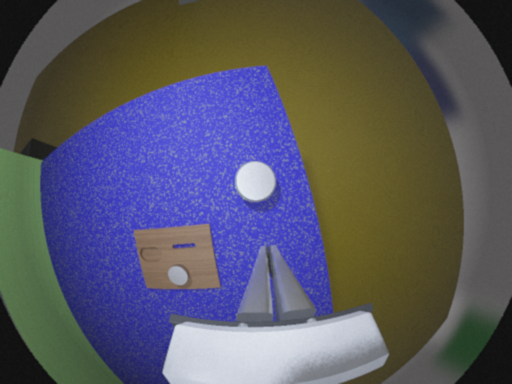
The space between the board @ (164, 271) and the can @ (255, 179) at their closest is 0.090 meters.
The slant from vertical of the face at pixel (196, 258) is 90°.
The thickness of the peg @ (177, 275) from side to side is 0.047 meters.
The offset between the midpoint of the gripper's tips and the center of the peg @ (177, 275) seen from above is 0.203 meters.
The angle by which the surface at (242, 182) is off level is 2°.
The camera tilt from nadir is 7°.
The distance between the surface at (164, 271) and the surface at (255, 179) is 0.300 meters.
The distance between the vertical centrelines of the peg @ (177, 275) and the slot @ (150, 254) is 0.083 meters.
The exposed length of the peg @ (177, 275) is 0.017 meters.
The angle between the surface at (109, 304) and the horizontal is 0°.
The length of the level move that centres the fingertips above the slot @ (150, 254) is 0.249 meters.
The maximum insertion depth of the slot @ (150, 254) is 0.008 meters.
